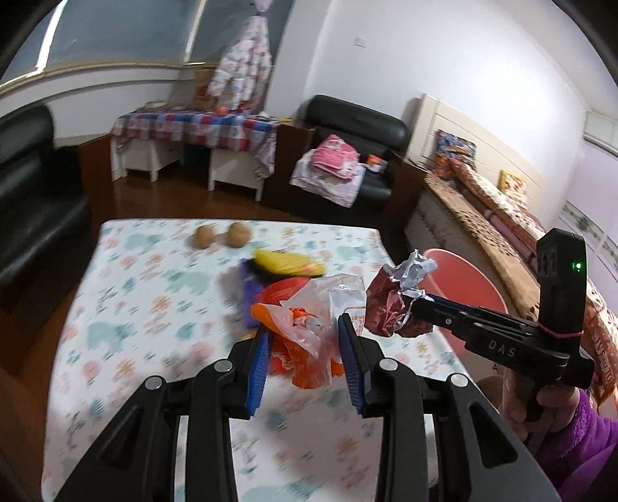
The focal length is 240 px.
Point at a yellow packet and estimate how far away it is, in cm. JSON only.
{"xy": [286, 265], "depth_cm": 25.9}
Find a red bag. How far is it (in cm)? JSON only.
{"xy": [282, 290], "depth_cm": 22.5}
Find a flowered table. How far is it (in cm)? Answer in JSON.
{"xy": [147, 309], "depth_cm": 22.8}
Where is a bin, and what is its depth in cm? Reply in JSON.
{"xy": [464, 286], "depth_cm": 46.2}
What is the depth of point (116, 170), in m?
1.370
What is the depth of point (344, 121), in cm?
153.0
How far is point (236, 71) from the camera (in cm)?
114.8
